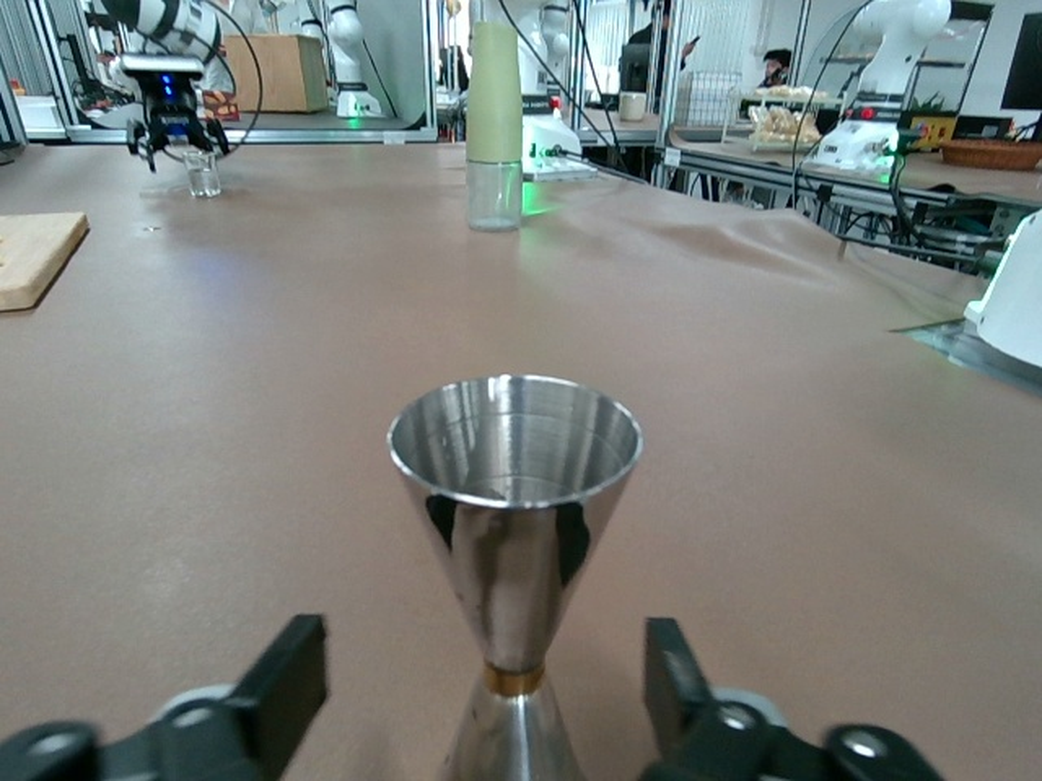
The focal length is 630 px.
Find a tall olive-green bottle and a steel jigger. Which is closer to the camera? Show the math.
Tall olive-green bottle: at (495, 106), depth: about 77.0 cm
Steel jigger: at (515, 487), depth: about 17.4 cm
Depths: 17.4 < 77.0
Closer to the camera: steel jigger
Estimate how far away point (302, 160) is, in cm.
147.9
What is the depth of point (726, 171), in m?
1.905
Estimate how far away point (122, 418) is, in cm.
34.8
